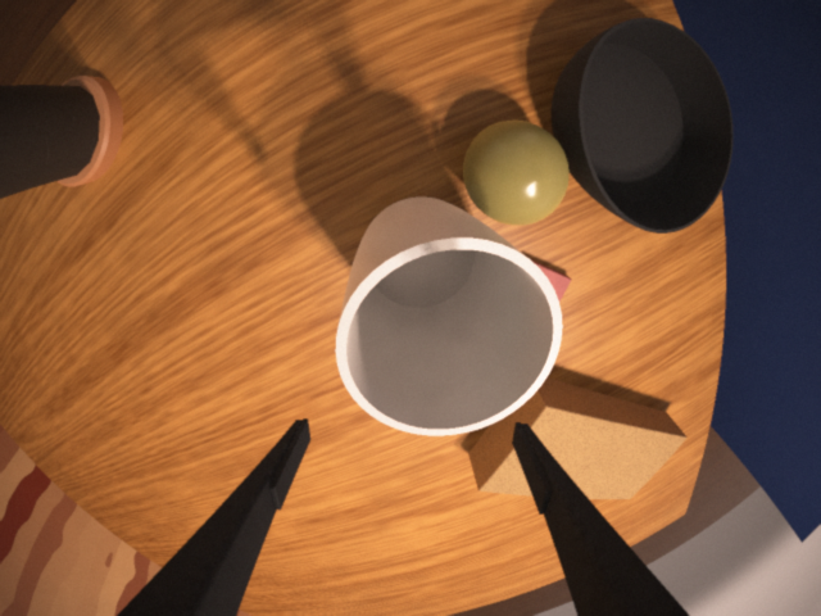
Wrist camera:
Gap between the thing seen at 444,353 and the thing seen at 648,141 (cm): 7.2
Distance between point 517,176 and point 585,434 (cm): 24.4
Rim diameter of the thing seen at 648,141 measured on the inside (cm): 14.4
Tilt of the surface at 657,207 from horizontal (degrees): 78
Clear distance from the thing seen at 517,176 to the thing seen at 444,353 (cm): 0.6
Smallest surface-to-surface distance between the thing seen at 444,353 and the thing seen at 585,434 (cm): 10.0
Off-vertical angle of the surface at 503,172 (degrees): 56
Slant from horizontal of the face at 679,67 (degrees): 79
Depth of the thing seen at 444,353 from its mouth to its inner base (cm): 12.5
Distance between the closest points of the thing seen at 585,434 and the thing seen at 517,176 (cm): 14.7
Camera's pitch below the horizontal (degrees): 63
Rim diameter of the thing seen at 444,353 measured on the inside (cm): 8.9
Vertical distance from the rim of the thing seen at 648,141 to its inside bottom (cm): 5.0
